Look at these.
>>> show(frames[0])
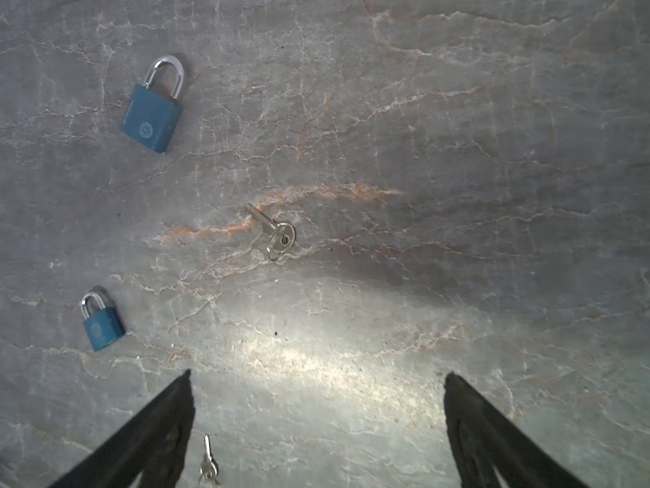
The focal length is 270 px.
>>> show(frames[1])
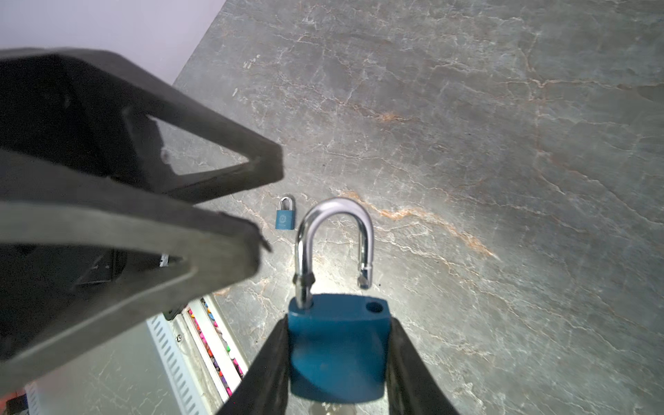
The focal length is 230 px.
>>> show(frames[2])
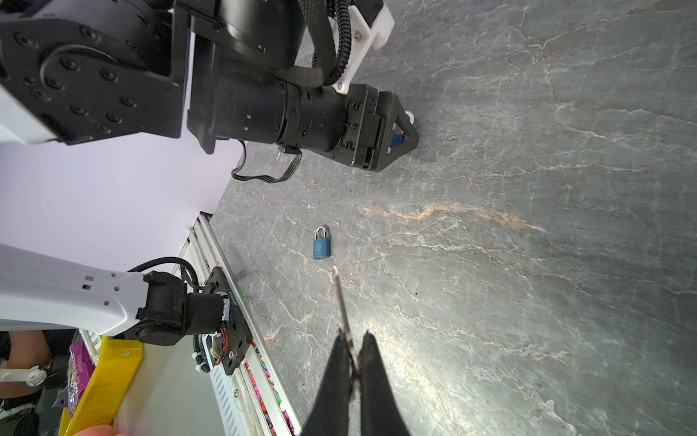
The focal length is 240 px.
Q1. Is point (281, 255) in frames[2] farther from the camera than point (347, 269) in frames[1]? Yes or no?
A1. Yes.

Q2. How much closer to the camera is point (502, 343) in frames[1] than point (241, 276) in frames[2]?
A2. 24.1 cm.

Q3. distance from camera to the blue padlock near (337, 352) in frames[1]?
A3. About 8.0 cm.

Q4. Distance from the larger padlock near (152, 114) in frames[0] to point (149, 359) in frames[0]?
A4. About 17.2 cm.

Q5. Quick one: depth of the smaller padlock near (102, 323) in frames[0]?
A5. About 20.8 cm.

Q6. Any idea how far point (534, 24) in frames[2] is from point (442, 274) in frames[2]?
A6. About 24.8 cm.

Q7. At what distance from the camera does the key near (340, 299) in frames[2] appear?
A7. About 29.9 cm.

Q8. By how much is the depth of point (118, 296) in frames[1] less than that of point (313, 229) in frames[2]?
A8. 30.4 cm.

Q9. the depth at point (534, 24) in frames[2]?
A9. About 24.2 cm.

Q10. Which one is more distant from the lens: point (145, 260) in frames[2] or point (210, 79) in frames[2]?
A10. Point (145, 260) in frames[2].

